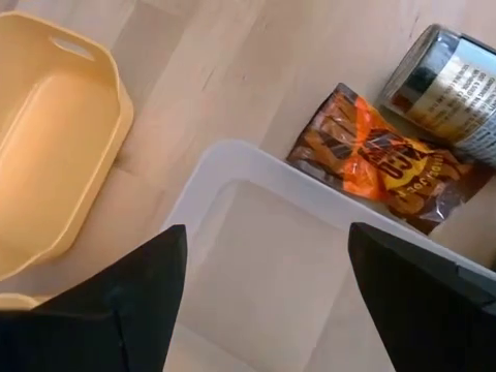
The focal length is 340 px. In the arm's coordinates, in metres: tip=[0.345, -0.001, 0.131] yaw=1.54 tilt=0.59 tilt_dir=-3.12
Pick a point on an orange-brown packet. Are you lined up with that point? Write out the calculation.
Orange-brown packet: at (383, 155)
Spot straight below the gripper: (253, 254)
Offset right in the image ≈ 0.086 m
Offset up in the image ≈ 0.064 m
Image right, in the arm's axes = (cos(yaw), sin(yaw)) = (cos(1.54), sin(1.54)) = (0.031, 1.000)
Image up, in the arm's axes = (-sin(yaw), cos(yaw)) = (-1.000, 0.031)
Move = offset right × image right + offset up × image up = 0.086 × (0.031, 1.000) + 0.064 × (-1.000, 0.031) = (-0.061, 0.088) m
Goal = tip + move = (0.345, -0.001) + (-0.061, 0.088) = (0.284, 0.087) m
Distance to move = √((-0.061)² + 0.088²) = 0.107 m
Lined up (within 0.02 m)? 0.107 ≥ 0.02, so no
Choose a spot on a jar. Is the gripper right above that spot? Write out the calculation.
Jar: at (487, 103)
Spot straight below the gripper: (253, 254)
Offset right in the image ≈ 0.133 m
Offset up in the image ≈ 0.082 m
Image right, in the arm's axes = (cos(yaw), sin(yaw)) = (cos(1.54), sin(1.54)) = (0.031, 1.000)
Image up, in the arm's axes = (-sin(yaw), cos(yaw)) = (-1.000, 0.031)
Move = offset right × image right + offset up × image up = 0.133 × (0.031, 1.000) + 0.082 × (-1.000, 0.031) = (-0.078, 0.136) m
Goal = tip + move = (0.345, -0.001) + (-0.078, 0.136) = (0.267, 0.135) m
Distance to move = √((-0.078)² + 0.136²) = 0.157 m
Lined up (within 0.02 m)? 0.157 ≥ 0.02, so no
